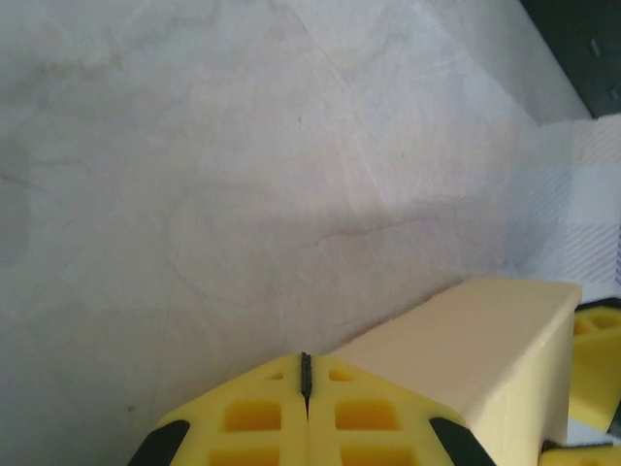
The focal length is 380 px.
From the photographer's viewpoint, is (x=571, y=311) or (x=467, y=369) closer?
(x=467, y=369)

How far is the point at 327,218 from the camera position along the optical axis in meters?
0.103

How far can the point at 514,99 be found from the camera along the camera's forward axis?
197 mm

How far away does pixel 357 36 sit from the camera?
0.351 feet

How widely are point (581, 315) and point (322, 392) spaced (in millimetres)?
166

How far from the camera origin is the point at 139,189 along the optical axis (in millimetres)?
68

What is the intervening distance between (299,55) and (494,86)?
12.7cm

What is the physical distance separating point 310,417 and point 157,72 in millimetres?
66

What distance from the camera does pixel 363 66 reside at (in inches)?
4.32

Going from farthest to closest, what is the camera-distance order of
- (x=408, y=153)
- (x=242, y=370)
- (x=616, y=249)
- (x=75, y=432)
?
1. (x=616, y=249)
2. (x=408, y=153)
3. (x=242, y=370)
4. (x=75, y=432)

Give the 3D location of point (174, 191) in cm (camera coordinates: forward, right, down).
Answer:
(7.3, -2.5, -0.8)

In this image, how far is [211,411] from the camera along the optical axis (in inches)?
2.54

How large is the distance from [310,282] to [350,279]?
1.7 centimetres

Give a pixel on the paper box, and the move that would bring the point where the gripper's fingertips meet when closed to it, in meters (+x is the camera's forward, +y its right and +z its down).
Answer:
(485,349), offset (0.013, 0.050, -0.003)

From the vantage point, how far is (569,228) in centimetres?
30.4

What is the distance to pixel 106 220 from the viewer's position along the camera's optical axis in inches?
2.55

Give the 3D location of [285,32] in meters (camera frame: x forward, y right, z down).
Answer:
(0.089, -0.005, -0.047)

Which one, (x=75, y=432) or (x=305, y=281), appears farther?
(x=305, y=281)
